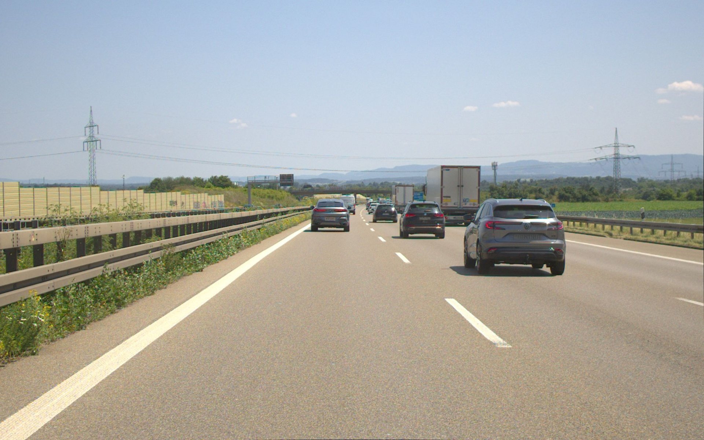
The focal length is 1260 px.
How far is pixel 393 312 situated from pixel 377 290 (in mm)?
3838

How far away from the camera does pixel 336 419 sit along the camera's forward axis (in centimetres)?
877

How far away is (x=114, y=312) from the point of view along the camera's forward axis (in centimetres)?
1594

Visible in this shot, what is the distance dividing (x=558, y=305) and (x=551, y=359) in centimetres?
635

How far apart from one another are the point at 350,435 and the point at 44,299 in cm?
598

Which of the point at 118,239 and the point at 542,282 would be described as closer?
the point at 118,239

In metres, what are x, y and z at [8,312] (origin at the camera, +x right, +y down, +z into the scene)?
(-3.37, 0.95, 12.40)

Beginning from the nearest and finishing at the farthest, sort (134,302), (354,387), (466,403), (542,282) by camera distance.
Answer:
(466,403)
(354,387)
(134,302)
(542,282)

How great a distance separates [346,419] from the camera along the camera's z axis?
8.73 m

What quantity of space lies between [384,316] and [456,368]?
16.4 feet

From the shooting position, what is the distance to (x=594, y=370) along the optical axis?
11.3 meters

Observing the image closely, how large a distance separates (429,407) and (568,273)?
1742 cm

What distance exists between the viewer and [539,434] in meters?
8.19

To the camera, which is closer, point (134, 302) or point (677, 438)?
point (677, 438)

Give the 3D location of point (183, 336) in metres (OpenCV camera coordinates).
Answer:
(-1.84, 1.32, 13.87)

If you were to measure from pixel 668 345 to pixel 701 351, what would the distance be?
0.53 metres

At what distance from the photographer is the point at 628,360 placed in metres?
12.1

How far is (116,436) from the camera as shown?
26.5 ft

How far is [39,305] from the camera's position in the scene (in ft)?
42.2

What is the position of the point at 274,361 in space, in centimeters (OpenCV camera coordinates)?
(-70, 136, 1179)

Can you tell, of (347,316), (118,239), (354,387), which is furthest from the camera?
(118,239)

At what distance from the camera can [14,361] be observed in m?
11.5

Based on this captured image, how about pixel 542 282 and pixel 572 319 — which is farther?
pixel 542 282
